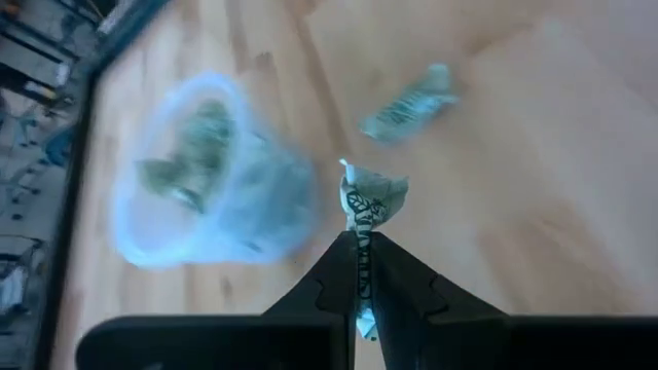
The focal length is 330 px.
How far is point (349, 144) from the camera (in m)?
0.22
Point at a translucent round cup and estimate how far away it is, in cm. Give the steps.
Position in the image: (254, 225)
Edge pixels: (208, 73), (216, 261)
Apparent size = sqrt((216 - 208)^2 + (261 - 73)^2) = 188 px
Physical size: about 10.1 cm
Depth = focal length * physical size / apparent size = 330 * 10.1 / 188 = 17.7 cm
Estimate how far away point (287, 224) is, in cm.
19.0
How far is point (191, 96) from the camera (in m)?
0.19
